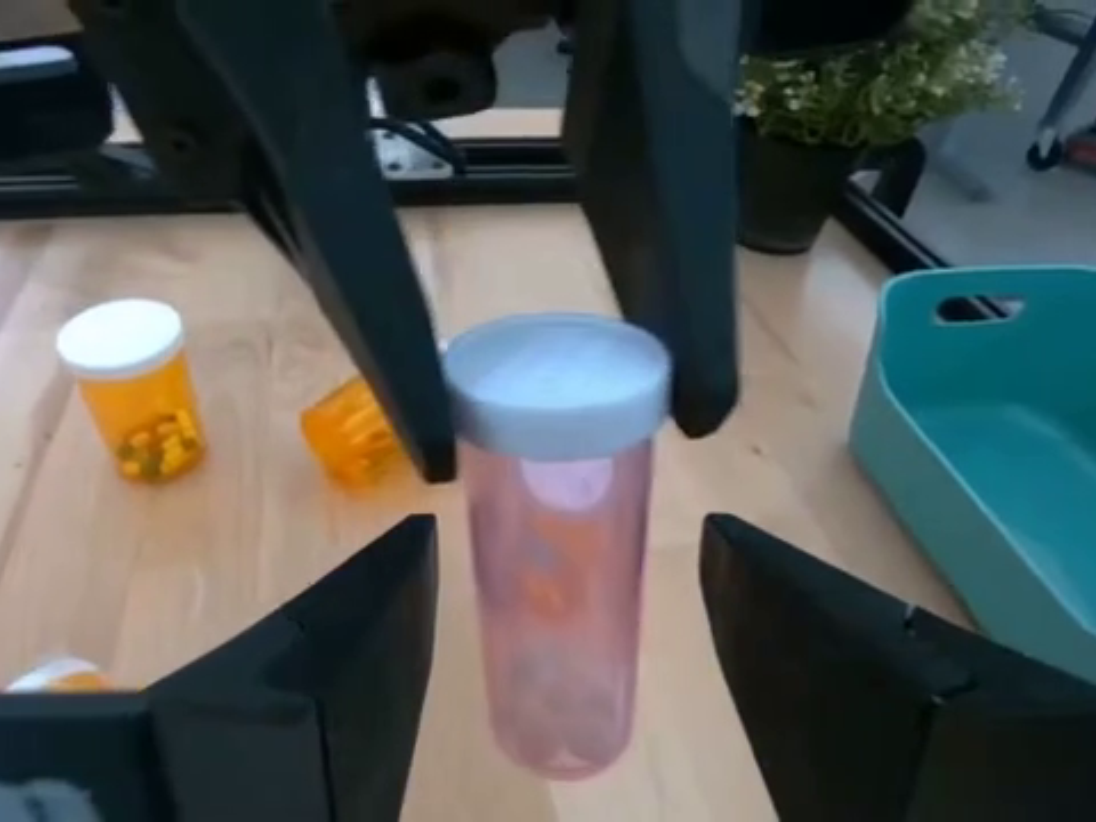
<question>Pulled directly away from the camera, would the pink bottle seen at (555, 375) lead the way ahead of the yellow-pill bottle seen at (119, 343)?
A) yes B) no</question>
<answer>B</answer>
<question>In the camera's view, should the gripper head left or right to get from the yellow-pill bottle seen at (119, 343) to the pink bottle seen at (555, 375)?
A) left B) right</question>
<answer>B</answer>
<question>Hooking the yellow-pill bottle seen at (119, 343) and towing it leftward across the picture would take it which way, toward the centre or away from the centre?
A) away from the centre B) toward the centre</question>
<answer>A</answer>
